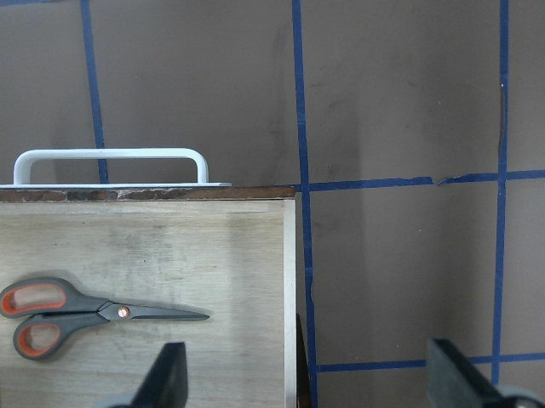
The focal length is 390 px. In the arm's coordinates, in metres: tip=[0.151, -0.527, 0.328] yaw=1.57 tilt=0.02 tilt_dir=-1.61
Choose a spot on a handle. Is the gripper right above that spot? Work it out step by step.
Handle: at (38, 295)
Going straight down, the gripper lands at: (293, 254)
Error right in the image ≈ -0.239 m
Error up in the image ≈ -0.043 m
Image right, in the arm's axes = (cos(yaw), sin(yaw)) = (cos(1.57), sin(1.57)) = (0.001, 1.000)
Image up, in the arm's axes = (-sin(yaw), cos(yaw)) = (-1.000, 0.001)
Move = error right × image right + error up × image up = -0.239 × (0.001, 1.000) + (-0.043) × (-1.000, 0.001) = (0.043, -0.239) m
Target = tip + move = (0.151, -0.527) + (0.043, -0.239) = (0.194, -0.766) m
Length of the move = √(0.043² + (-0.239)²) = 0.243 m
Lined up (within 0.02 m)? 0.243 ≥ 0.02, so no
